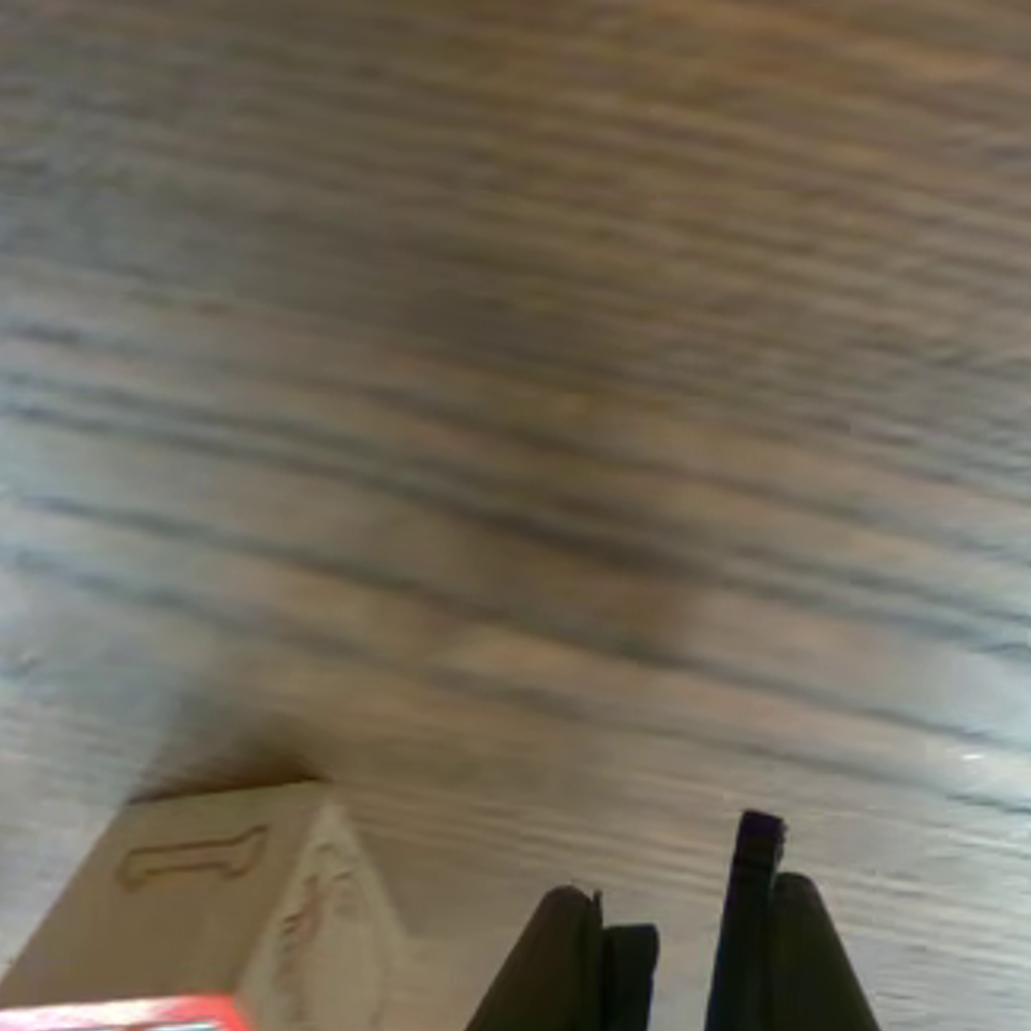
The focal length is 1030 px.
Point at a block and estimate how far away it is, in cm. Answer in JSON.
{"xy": [188, 1000], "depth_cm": 10.4}
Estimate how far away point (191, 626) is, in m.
0.114
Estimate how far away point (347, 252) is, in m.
0.091
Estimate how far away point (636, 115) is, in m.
0.083
